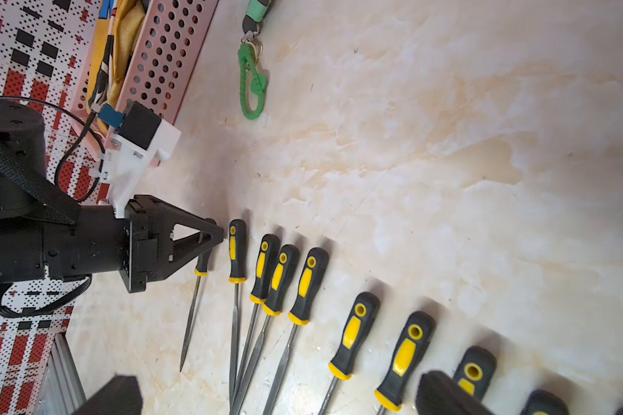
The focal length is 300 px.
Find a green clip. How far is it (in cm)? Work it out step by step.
Pixel: (246, 49)
Opposite edges: (252, 44), (255, 119)
Size in pixels = sqrt((255 - 252)^2 + (119 - 44)^2) = 75 px
Physical size ≈ 8.9 cm
Depth = focal length * physical size / size in pixels = 300 * 8.9 / 75 = 35.6 cm
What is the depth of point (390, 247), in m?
0.22
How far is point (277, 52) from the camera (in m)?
0.33
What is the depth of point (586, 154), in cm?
15.9
